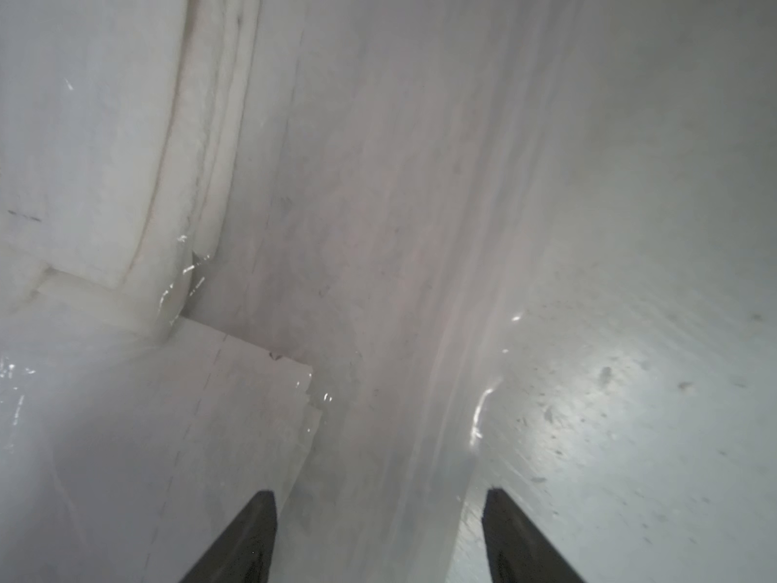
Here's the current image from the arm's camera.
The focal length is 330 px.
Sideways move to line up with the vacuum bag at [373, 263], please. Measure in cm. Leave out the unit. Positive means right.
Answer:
+0.7
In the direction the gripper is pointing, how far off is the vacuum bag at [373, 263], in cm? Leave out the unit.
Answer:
5.3
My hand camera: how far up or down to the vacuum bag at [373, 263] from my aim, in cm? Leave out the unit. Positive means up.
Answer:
+4.6
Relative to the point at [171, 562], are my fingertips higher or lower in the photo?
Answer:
higher
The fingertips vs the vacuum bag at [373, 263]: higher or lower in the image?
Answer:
lower
